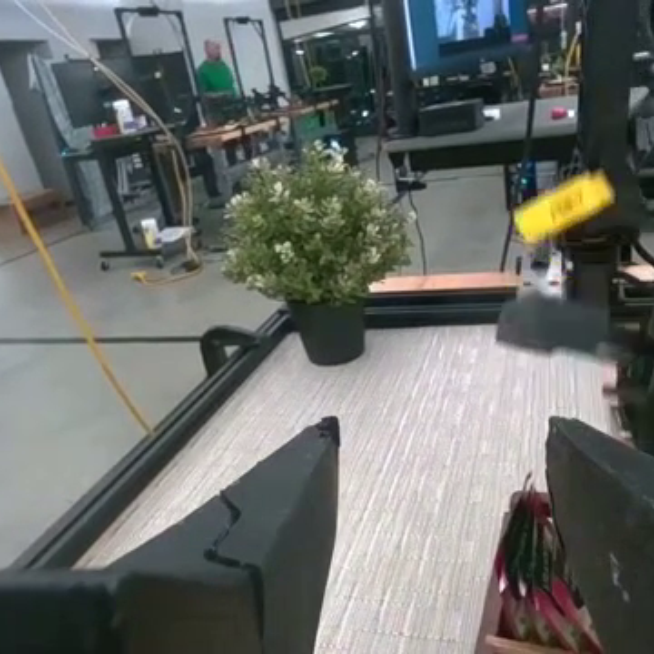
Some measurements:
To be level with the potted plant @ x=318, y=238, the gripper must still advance 432 millimeters.
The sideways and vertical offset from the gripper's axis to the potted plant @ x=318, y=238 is 69 millimeters left and 47 millimeters down.
